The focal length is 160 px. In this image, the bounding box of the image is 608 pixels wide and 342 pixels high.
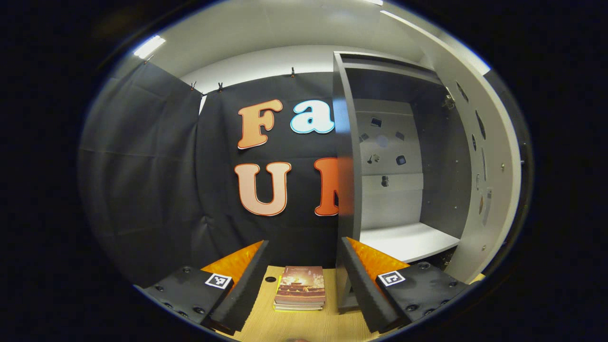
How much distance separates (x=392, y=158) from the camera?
0.53m

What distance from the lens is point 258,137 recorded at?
30.32 inches

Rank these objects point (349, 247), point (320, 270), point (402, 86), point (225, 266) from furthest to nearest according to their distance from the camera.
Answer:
1. point (320, 270)
2. point (402, 86)
3. point (349, 247)
4. point (225, 266)

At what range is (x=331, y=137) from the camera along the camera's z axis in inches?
28.20

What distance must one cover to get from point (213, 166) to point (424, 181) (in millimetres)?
1066

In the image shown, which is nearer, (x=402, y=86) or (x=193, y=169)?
(x=402, y=86)

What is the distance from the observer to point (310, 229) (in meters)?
0.68

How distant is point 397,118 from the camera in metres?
0.54

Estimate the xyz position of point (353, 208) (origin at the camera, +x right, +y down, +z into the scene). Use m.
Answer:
(0.094, 0.077, 0.273)

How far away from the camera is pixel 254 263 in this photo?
0.09m

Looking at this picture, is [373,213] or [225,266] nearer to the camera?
[225,266]

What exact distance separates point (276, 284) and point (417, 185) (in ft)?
2.69

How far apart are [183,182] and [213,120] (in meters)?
0.48

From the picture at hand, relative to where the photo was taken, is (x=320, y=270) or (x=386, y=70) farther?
(x=320, y=270)

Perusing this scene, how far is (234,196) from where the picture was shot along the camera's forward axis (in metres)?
0.77

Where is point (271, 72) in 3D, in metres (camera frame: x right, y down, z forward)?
(-0.241, -0.850, 0.888)

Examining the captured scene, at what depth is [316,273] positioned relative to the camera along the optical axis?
491 millimetres

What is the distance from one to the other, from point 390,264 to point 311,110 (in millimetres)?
832

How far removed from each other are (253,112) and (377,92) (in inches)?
26.82

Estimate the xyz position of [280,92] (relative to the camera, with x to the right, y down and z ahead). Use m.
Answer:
(-0.147, -0.566, 0.818)

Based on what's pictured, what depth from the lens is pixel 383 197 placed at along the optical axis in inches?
20.51

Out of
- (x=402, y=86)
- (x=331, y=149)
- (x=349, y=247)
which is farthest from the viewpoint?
(x=331, y=149)

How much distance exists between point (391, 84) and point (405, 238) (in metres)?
0.59
